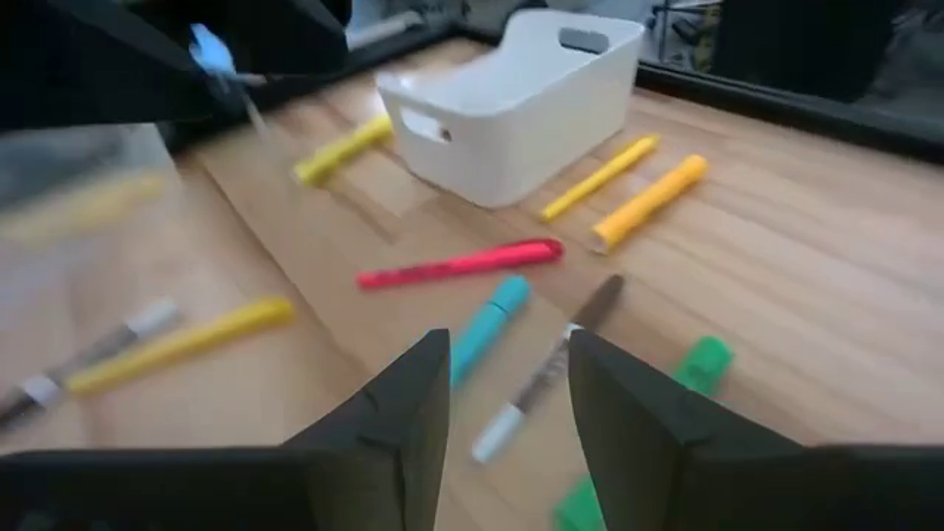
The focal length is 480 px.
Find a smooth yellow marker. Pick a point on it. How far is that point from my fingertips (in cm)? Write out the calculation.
Where the fingertips would meet: at (514, 349), depth ≈ 10.9 cm
Smooth yellow marker: at (270, 311), depth ≈ 30.5 cm
Forward = object depth - fingertip depth = 30.5 - 10.9 = 19.6 cm
Right of the fingertips ≈ -13.7 cm
Down from the fingertips ≈ 0.9 cm
Total distance = √(forward² + right² + down²) = √(19.6² + (-13.7)² + 0.9²) = 23.9 cm
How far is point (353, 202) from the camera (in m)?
0.40
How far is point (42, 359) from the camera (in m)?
0.31
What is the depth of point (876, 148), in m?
0.35
